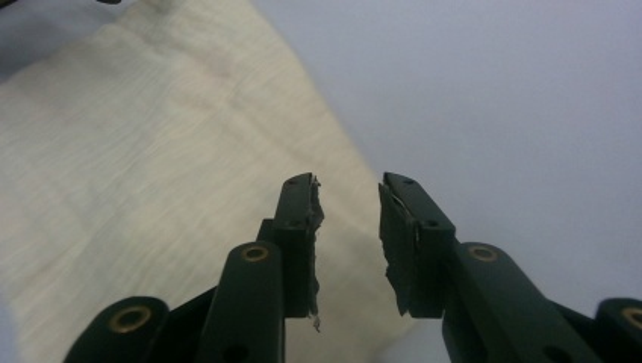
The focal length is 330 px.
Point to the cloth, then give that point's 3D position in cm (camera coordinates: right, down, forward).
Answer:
(137, 165), at (-10.6, -0.9, 19.0)

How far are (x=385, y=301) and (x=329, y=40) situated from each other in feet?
0.567

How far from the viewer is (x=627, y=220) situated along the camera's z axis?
0.148 m

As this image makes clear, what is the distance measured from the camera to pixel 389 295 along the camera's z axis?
14.2 cm

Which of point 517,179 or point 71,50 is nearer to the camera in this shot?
point 517,179

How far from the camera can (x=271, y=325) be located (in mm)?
51

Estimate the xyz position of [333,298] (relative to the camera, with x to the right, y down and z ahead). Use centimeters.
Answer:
(0.6, 5.1, 14.2)

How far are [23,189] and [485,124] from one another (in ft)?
0.871

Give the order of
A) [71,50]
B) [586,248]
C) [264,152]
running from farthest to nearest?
[71,50] → [264,152] → [586,248]

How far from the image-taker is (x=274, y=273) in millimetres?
65

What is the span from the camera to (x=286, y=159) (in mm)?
183

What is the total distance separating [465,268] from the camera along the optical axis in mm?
65

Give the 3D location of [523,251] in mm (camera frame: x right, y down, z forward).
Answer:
(91, 32, 147)

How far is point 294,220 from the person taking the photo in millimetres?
79

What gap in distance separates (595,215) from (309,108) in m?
0.154

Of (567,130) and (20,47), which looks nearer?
(567,130)

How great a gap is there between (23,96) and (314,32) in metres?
0.206

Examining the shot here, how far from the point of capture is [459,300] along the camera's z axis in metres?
0.065
